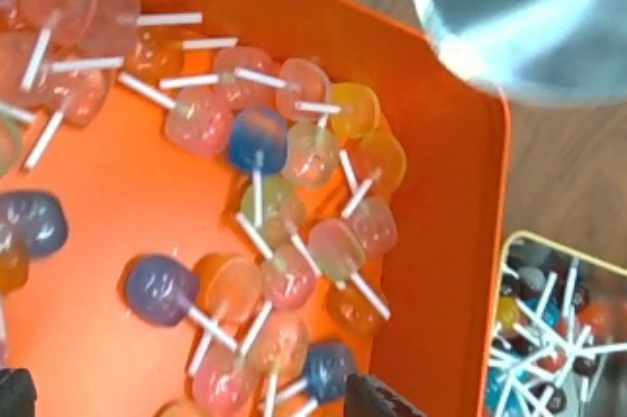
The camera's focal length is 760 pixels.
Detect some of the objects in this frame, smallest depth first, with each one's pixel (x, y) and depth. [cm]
- lollipop: [160, 289]; 23.9 cm
- lollipop: [198, 123]; 24.7 cm
- lollipop: [233, 289]; 25.0 cm
- lollipop: [257, 142]; 25.4 cm
- lollipop: [288, 276]; 26.1 cm
- lollipop: [332, 245]; 26.9 cm
- lollipop: [377, 160]; 28.0 cm

